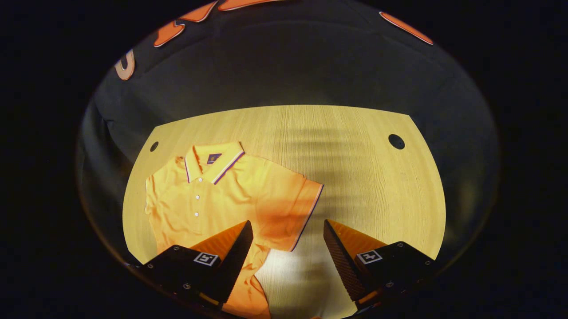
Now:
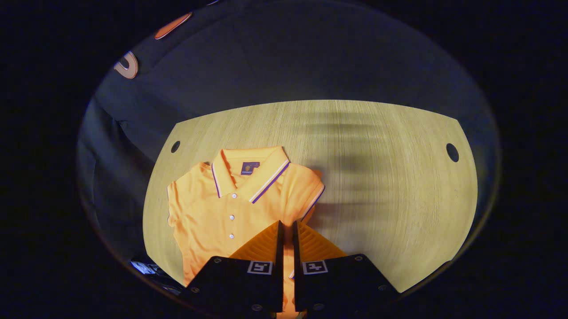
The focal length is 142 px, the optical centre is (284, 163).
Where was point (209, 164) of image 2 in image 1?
[183, 157]
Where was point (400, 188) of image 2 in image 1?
[337, 168]
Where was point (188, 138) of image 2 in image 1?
[166, 138]
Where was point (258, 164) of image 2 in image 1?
[220, 155]
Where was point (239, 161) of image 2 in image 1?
[206, 153]
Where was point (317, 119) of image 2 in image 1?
[269, 121]
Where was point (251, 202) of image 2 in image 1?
[213, 183]
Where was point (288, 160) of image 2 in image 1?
[243, 151]
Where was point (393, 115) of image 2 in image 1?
[336, 115]
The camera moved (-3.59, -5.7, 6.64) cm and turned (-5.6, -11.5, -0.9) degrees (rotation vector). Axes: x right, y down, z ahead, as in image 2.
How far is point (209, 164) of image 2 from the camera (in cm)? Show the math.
Match in image 1: (183, 157)
Lens distortion: too large to triangulate
Estimated depth ~ 30.9 cm
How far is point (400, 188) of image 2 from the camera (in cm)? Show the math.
Match in image 1: (337, 168)
Lens distortion: too large to triangulate
Estimated depth ~ 17.2 cm
